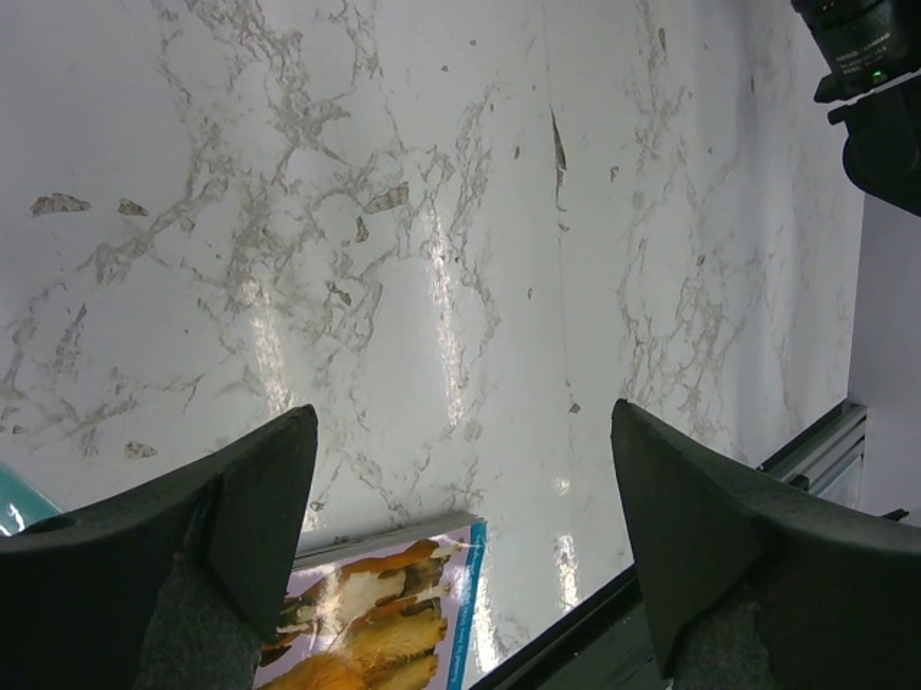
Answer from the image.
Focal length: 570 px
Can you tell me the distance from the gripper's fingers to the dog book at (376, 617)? Roughly 0.181 m.
